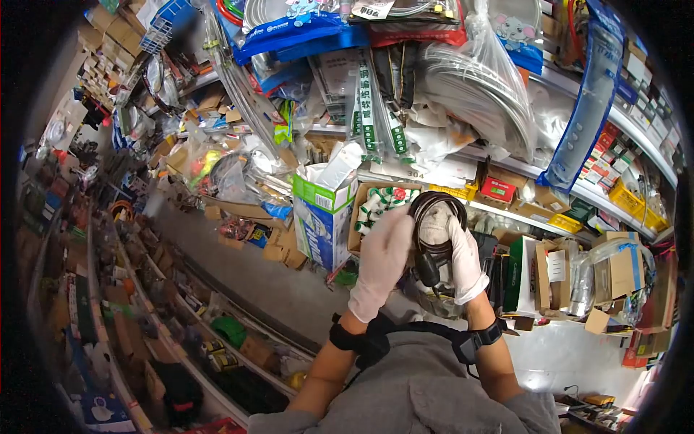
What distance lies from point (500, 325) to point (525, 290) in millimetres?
552

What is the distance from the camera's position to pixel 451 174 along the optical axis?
2.555 ft

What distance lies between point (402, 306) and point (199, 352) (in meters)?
1.16

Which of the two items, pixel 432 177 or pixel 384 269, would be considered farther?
pixel 432 177

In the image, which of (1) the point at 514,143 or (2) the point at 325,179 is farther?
(2) the point at 325,179

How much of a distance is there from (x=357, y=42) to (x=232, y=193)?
0.94m

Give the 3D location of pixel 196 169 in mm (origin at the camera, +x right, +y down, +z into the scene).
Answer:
(-878, -308, 996)

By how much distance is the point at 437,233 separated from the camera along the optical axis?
0.31 metres

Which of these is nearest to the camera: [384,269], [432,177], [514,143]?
[384,269]

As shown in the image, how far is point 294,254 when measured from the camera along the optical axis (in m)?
1.26

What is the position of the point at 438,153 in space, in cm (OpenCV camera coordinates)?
(24.7, -20.6, 58.8)

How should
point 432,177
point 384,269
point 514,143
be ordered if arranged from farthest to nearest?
point 432,177, point 514,143, point 384,269

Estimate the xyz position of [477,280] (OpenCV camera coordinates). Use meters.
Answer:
(0.184, 0.083, 0.282)

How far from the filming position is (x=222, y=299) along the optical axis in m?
1.24

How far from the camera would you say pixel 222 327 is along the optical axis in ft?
3.23

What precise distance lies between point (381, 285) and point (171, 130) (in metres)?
1.82

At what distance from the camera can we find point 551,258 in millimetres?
607

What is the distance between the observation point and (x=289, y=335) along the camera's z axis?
128.1 centimetres

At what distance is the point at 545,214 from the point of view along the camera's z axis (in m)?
0.69

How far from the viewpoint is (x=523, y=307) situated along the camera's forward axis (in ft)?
1.94

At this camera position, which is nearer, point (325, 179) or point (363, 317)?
point (363, 317)

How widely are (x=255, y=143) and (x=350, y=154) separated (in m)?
0.61

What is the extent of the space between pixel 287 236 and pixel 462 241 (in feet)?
3.54
